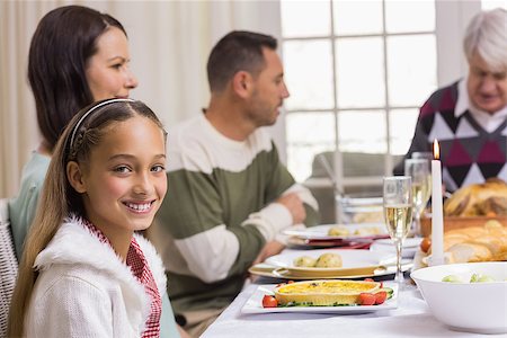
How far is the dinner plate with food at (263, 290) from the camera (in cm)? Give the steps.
Edges: (249, 297), (397, 296)
True span: about 25.6 cm
Span in the image = sqrt((397 - 249)^2 + (297 - 296)^2) = 148 px
Focal length: about 1420 px
Distance from the camera = focal length * true span / span in the image = 1420 * 25.6 / 148 = 245.6 cm
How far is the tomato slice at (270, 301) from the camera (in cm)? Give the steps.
Edges: (261, 302), (278, 302)
True span: about 2.8 cm
Span in the image = 278 - 261 = 17 px
Distance from the camera = focal length * true span / span in the image = 1420 * 2.8 / 17 = 233.9 cm
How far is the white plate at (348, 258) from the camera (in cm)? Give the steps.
Edges: (265, 262), (380, 262)
True span: about 24.8 cm
Span in the image = 380 - 265 = 115 px
Distance from the camera = focal length * true span / span in the image = 1420 * 24.8 / 115 = 306.2 cm
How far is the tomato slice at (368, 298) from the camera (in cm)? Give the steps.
Edges: (358, 299), (376, 299)
True span: about 3.0 cm
Span in the image = 376 - 358 = 18 px
Distance from the camera = focal length * true span / span in the image = 1420 * 3.0 / 18 = 236.7 cm
